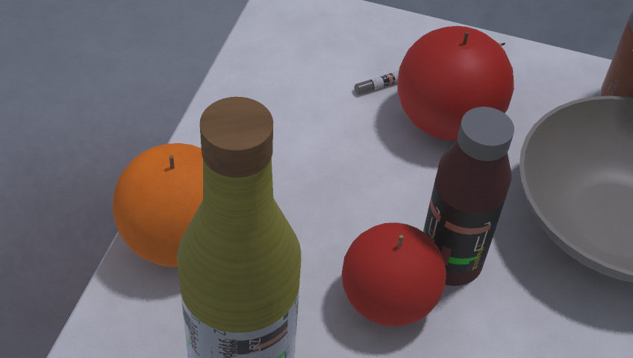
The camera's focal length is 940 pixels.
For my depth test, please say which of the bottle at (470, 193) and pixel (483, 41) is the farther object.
Pixel (483, 41)

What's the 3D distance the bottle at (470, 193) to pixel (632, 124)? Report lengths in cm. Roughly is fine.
Roughly 20 centimetres

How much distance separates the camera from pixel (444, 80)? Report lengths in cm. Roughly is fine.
Roughly 64 centimetres

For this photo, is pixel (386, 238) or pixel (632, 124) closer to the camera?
Pixel (386, 238)

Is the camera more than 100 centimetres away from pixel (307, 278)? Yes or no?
No

